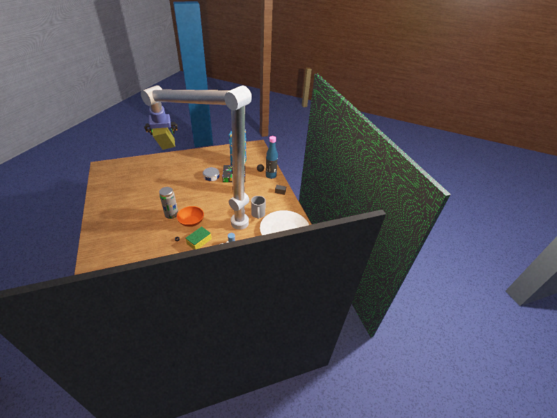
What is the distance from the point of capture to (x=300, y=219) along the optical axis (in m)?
1.480

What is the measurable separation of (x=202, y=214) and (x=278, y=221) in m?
0.342

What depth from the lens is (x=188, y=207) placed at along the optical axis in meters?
1.467

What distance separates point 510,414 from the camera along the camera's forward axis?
60.46 inches

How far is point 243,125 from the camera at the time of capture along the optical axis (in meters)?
1.103

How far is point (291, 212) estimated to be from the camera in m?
1.503

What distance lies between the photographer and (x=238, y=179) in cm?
125.6

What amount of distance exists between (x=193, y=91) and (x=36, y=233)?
1.840 metres

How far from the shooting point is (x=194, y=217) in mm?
1470

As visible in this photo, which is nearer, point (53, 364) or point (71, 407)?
point (53, 364)

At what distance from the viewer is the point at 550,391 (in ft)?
5.329

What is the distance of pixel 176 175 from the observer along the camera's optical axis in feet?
5.565

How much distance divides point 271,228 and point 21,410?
1.394 metres

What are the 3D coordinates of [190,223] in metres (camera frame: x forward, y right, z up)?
(1.443, -0.396, -0.064)

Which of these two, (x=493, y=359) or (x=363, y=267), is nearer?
(x=363, y=267)

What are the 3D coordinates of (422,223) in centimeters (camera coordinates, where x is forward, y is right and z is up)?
(121.6, 54.4, -5.4)

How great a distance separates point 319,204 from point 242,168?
98.6 cm

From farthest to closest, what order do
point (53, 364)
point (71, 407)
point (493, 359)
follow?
point (493, 359)
point (71, 407)
point (53, 364)

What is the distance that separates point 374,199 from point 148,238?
1.023 meters

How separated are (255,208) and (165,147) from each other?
0.513 m

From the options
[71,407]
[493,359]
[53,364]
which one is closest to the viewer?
[53,364]

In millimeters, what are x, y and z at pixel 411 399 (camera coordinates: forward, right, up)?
(1563, 645, -926)
